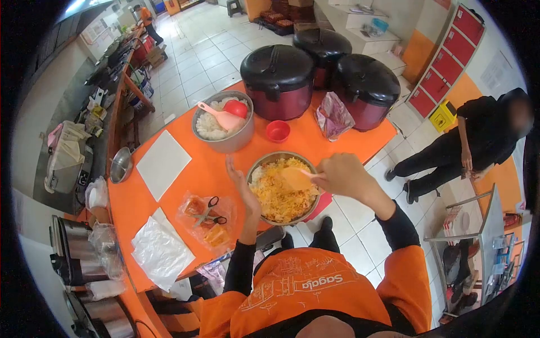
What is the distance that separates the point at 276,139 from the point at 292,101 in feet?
0.505

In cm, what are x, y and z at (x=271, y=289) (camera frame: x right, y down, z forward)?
(-0.4, 22.4, 26.8)

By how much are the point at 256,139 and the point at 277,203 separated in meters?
0.275

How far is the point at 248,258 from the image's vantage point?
1.287 feet

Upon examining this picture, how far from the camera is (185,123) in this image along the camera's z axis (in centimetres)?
74.1

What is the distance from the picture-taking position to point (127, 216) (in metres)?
0.578

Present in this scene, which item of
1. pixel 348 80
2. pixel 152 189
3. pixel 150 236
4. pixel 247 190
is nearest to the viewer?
pixel 247 190

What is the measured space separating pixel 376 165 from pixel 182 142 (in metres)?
1.626

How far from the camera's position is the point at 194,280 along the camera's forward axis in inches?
43.14

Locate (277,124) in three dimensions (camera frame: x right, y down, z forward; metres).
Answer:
(0.015, -0.169, 0.629)

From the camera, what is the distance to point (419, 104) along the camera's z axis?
5.234 feet

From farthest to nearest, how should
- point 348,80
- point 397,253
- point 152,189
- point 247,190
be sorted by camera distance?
point 152,189 > point 348,80 > point 247,190 > point 397,253

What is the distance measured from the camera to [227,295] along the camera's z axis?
1.032ft

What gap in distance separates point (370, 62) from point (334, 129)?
1.034 ft

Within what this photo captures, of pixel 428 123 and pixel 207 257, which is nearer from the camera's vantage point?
pixel 207 257

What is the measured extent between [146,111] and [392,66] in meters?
3.471

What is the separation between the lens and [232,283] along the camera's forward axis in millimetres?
382

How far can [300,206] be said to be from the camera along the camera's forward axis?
1.604ft

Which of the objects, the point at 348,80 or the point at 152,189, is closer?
the point at 348,80

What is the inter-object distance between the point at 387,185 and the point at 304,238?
39.26 inches

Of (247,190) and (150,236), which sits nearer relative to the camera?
(247,190)

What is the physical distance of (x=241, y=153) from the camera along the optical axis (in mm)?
658

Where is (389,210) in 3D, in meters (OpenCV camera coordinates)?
(0.208, 0.073, 0.253)
